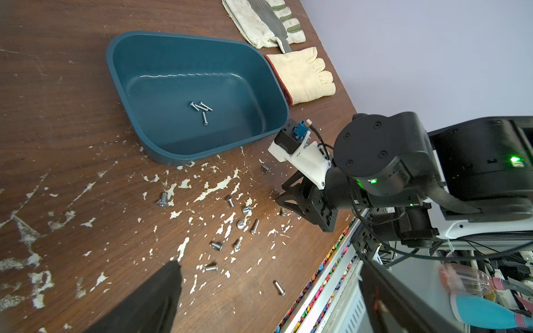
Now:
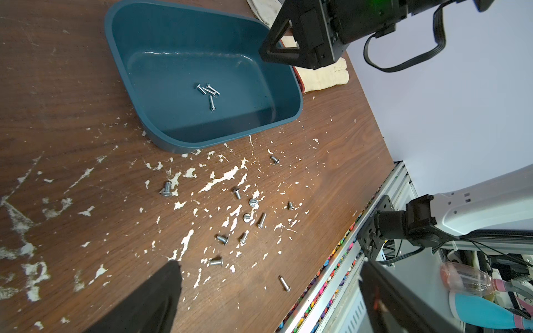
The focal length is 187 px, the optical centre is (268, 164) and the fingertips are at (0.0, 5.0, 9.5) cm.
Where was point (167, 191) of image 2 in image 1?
[163, 201]
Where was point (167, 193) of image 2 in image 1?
[163, 203]
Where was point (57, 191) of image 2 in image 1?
[61, 204]
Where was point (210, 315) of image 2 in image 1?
[207, 320]
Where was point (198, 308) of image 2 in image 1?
[195, 313]
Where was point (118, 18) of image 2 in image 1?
[119, 48]
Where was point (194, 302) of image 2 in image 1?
[191, 307]
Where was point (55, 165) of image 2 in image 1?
[60, 181]
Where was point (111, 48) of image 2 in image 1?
[112, 74]
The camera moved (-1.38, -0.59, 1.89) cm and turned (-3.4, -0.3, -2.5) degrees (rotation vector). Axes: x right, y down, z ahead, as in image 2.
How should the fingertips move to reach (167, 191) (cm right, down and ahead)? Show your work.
Same point in image 1: (163, 201)
Lens distortion: small
Corrected for the turn = (163, 201) rotated by (3.4, 0.3, 2.5) degrees = (164, 185)
Disparity in y = 185 - 191 = -6 px, too small to triangulate
Depth by eye ≈ 22.4 cm
Right of the camera ≈ -12.2 cm
Down from the camera ≈ 3.1 cm
From the fingertips = (right, down, depth) - fingertips = (-12.2, 3.1, 22.4) - (0.0, 5.0, 9.5) = (-12.2, -1.9, 12.9) cm
Would the fingertips close on that exact spot? no
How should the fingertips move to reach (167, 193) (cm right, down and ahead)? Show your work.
Same point in image 1: (163, 203)
Lens distortion: small
Corrected for the turn = (163, 203) rotated by (3.4, 0.3, 2.5) degrees = (164, 187)
Disparity in y = 187 - 193 = -6 px, too small to triangulate
Depth by eye ≈ 22.3 cm
Right of the camera ≈ -12.1 cm
Down from the camera ≈ 3.2 cm
From the fingertips = (right, down, depth) - fingertips = (-12.1, 3.2, 22.3) - (0.0, 5.0, 9.5) = (-12.1, -1.8, 12.8) cm
Would the fingertips close on that exact spot? no
